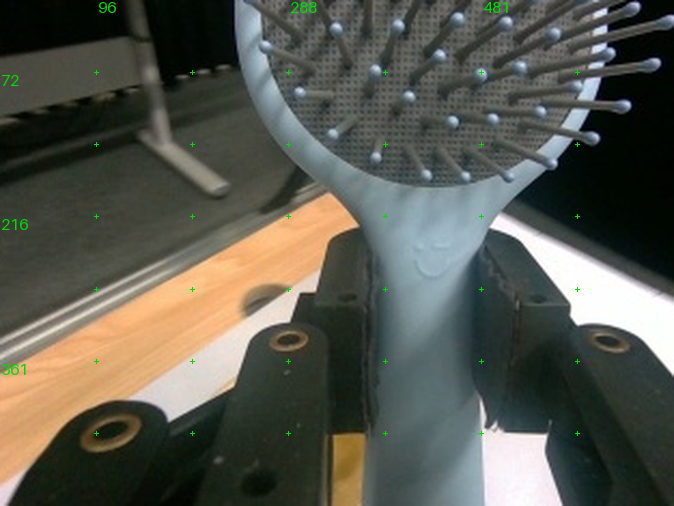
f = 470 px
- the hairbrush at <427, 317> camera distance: 9.1cm
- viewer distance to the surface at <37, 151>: 170.3cm
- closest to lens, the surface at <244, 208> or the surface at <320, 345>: The surface at <320, 345>
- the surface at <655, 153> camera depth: 44.8cm
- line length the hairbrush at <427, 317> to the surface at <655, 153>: 48.5cm
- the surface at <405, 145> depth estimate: 8.3cm
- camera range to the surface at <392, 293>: 9.1cm
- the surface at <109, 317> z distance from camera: 40.4cm
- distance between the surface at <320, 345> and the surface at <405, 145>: 3.9cm
